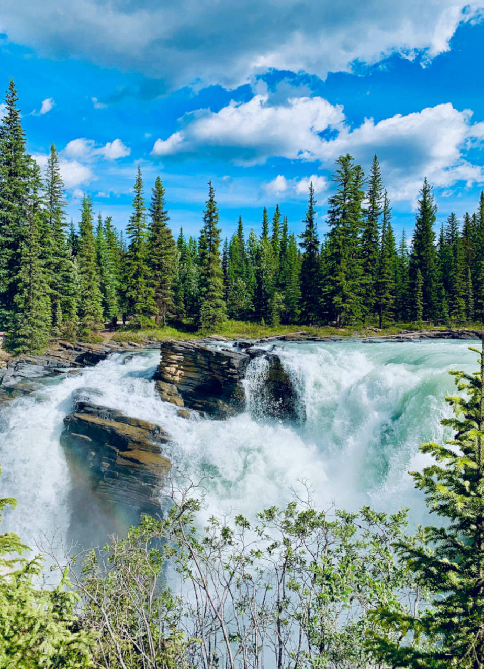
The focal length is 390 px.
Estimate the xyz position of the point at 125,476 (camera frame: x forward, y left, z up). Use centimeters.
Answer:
(1584, 471, -579)

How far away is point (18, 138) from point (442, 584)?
126ft

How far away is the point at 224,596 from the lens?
638cm

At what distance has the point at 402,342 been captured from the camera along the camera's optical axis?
24.8m

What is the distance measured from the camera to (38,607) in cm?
478

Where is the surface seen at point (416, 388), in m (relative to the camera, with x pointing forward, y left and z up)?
(14.91, -6.67, -2.05)

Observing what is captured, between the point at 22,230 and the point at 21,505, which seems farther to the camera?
the point at 22,230

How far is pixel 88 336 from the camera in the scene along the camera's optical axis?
34656 mm

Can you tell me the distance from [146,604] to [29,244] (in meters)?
29.0

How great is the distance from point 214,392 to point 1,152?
26.7 metres

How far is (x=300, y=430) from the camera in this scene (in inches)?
720

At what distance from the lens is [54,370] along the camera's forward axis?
2589 centimetres

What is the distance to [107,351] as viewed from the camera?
28500mm

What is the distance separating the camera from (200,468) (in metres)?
16.4

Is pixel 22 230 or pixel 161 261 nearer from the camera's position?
pixel 22 230

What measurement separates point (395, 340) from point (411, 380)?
1356cm

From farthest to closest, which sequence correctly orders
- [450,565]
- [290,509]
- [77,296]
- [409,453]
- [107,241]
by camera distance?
1. [107,241]
2. [77,296]
3. [409,453]
4. [290,509]
5. [450,565]

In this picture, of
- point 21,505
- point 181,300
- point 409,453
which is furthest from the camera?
point 181,300

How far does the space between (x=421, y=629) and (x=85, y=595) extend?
516cm

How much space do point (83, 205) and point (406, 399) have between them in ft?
131

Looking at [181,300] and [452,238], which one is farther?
[452,238]

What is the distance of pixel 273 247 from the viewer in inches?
2785

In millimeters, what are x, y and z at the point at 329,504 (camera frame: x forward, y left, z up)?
(14508, -3248, -6311)
